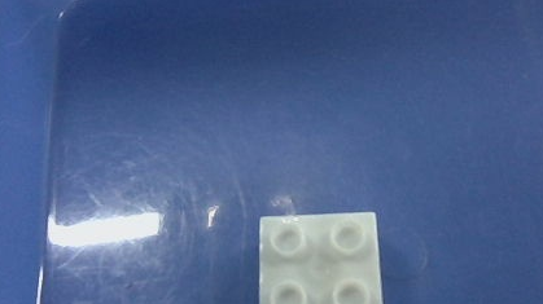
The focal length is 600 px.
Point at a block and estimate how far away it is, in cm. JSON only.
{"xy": [320, 283], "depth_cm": 15.7}
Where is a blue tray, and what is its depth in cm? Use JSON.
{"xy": [184, 57], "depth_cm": 21.4}
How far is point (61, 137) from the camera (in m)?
0.21
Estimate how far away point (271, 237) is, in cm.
16.3
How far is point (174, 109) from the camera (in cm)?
20.6
